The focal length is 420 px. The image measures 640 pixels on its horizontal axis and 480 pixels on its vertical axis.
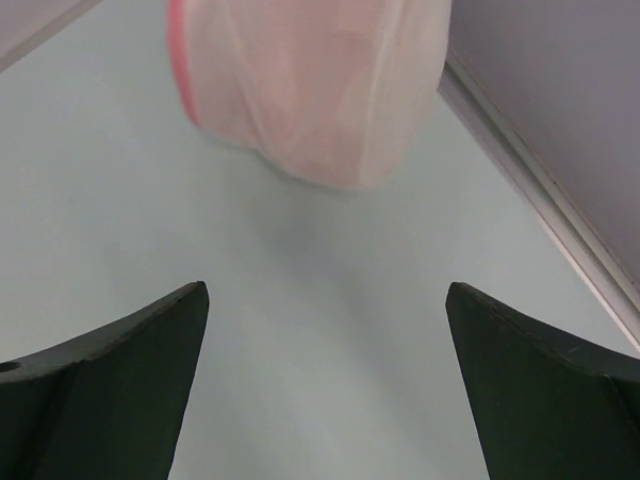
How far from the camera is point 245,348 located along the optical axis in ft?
1.076

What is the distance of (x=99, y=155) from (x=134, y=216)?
0.065 metres

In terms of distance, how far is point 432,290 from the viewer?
0.318 m

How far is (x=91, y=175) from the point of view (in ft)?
1.184

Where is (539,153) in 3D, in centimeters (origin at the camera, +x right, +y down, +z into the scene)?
(17.3, -6.8, 32.3)

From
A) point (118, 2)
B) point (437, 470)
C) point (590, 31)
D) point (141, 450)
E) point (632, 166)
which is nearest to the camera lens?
point (141, 450)

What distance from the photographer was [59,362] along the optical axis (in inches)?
3.14

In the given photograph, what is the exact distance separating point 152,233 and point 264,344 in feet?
0.429

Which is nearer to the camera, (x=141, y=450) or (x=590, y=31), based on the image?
(x=141, y=450)

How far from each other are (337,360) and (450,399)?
0.090 meters

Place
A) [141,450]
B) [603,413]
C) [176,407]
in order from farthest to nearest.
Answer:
[176,407], [141,450], [603,413]

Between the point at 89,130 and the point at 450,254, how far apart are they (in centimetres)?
32.4

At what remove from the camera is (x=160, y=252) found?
34.5cm

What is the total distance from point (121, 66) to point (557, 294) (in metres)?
0.410

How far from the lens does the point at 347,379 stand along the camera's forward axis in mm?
317

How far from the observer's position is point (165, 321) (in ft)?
0.371

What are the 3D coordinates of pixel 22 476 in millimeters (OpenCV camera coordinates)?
(-47, 37, 66)

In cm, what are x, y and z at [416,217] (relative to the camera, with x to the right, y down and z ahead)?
(7.6, -1.8, 32.6)

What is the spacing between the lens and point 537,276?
312 mm

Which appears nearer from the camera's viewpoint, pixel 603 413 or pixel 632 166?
pixel 603 413

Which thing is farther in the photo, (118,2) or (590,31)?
(118,2)

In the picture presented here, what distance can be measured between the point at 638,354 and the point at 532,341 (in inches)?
11.40

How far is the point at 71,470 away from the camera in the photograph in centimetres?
7.5
